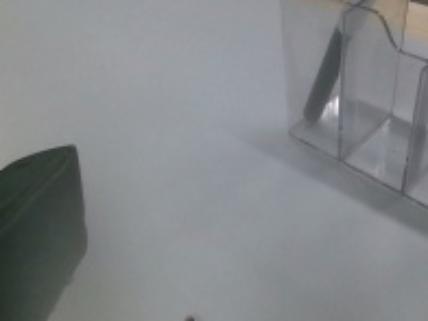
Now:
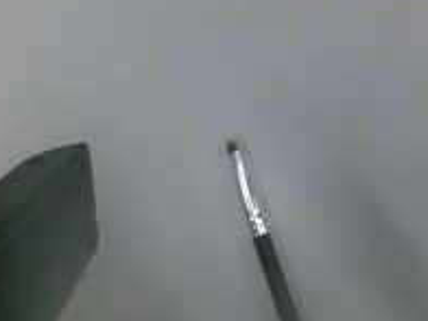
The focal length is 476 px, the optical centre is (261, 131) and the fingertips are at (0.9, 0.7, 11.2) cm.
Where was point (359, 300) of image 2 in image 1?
out of view
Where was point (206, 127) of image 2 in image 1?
[169, 309]
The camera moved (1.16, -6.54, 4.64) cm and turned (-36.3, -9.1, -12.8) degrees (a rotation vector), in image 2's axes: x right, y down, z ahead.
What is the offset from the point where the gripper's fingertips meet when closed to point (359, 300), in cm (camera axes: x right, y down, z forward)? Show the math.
Match in image 1: out of view, so can't triangulate
Depth by eye ≈ 15.4 cm
Right of the camera = (x - centre x) * depth / focal length = (359 - 261) * 15.4 / 476 = 3.2 cm
Down from the camera = (y - centre y) * depth / focal length = (300 - 131) * 15.4 / 476 = 5.5 cm
From the fingertips = (right, down, depth) - fingertips = (3.2, 5.5, 15.4) - (0.9, 0.7, 11.2) = (2.3, 4.8, 4.2) cm
Between the fingers? no
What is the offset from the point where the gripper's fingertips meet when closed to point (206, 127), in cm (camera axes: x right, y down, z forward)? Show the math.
Match in image 1: (169, 309)
Lens distortion: small
Corrected for the turn = (169, 309) rotated by (36.3, 9.1, 12.8) degrees = (247, -18)
Shift in y = -18 - 127 = -145 px
Pixels from centre = -18 - 131 = -149 px
Depth = (focal length * move down - pixels from centre * move ahead) / shift = (476 * (-6.54) - (-149) * 4.64) / (-145) = (-3113.04 - (-691.36)) / (-145) = -2421.68 / (-145) = 16.7 cm
Right of the camera = (x - centre x) * depth / focal length = (206 - 261) * 16.7 / 476 = -1.9 cm
Down from the camera = (y - centre y) * depth / focal length = (127 - 131) * 16.7 / 476 = -0.1 cm
From the fingertips = (right, down, depth) - fingertips = (-1.9, -0.1, 16.7) - (0.9, 0.7, 11.2) = (-2.8, -0.8, 5.5) cm
Between the fingers? no
